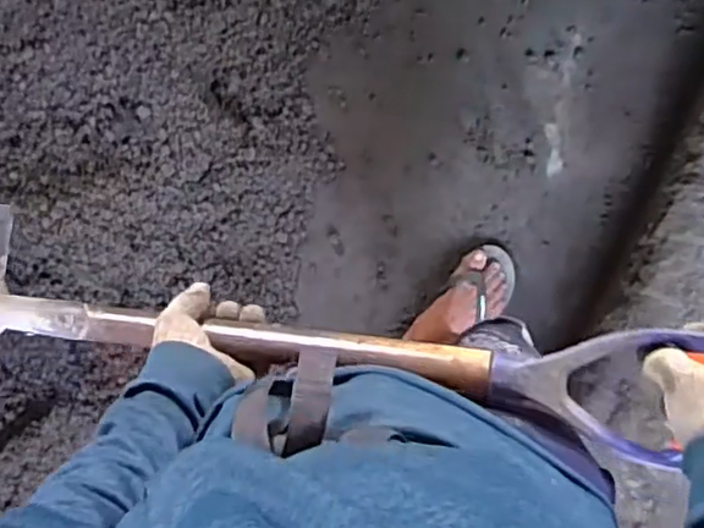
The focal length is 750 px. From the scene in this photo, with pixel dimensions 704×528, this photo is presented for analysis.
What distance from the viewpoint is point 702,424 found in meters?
0.55

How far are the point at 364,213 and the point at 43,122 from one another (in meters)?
0.56

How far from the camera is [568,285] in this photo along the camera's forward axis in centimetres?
129.6

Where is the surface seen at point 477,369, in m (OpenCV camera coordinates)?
(0.102, 0.088, 0.633)

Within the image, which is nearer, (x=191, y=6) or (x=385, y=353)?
(x=385, y=353)

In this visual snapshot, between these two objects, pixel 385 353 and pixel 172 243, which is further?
pixel 172 243

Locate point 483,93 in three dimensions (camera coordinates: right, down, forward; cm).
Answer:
(22.4, -29.5, 132.0)

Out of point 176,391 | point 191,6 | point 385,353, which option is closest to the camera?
point 176,391

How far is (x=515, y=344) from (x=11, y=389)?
2.430 ft

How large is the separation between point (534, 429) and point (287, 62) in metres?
0.89

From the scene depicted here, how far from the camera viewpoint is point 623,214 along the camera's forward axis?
1.32m

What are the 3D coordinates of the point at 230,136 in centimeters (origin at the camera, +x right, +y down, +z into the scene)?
(-20.9, -21.7, 126.1)

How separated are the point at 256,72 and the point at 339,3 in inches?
7.50

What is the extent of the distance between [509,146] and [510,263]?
202 mm

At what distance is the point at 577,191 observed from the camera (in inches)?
51.24

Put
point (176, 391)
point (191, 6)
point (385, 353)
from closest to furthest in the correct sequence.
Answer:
point (176, 391)
point (385, 353)
point (191, 6)

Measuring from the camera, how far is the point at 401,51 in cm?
132.7

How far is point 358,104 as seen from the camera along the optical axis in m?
1.34

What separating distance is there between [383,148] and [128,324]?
0.72m

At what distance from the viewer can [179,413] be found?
57.9 centimetres

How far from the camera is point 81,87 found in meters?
1.18

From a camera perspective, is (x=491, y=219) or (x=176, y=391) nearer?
(x=176, y=391)

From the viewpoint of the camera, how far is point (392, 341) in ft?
2.21
